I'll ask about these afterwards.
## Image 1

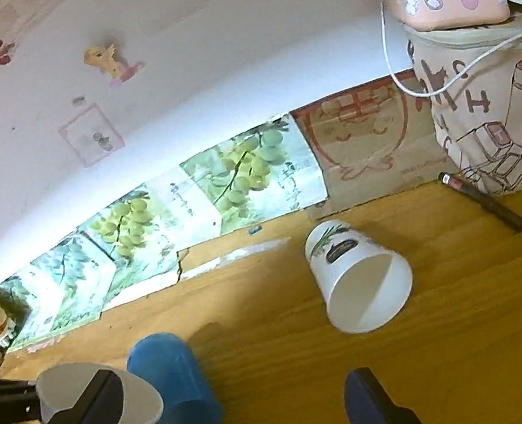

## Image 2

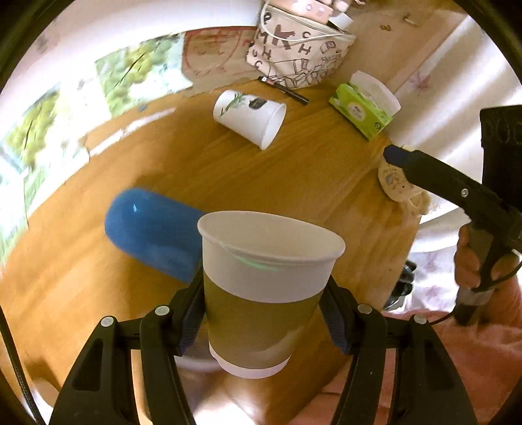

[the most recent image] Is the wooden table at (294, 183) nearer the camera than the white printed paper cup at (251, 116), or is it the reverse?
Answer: Going with the white printed paper cup.
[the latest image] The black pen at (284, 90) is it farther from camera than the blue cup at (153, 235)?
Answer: yes
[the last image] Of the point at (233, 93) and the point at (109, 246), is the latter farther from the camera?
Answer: no
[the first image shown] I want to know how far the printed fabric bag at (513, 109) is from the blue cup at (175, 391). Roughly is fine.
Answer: About 37 centimeters.
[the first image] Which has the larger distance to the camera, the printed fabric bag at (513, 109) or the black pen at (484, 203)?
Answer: The black pen is the more distant one.
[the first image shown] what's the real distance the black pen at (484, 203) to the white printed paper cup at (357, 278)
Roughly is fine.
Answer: That's roughly 17 centimeters.
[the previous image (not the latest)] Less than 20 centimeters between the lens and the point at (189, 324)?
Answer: no
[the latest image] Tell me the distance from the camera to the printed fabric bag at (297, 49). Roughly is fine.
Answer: I'd estimate 26 centimeters.
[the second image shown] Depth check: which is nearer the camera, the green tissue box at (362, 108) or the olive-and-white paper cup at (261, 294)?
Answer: That would be the olive-and-white paper cup.
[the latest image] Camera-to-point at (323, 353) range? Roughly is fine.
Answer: 21 centimeters or so.
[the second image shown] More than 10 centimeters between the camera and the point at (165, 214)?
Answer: yes
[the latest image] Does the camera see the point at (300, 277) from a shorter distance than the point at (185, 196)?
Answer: yes
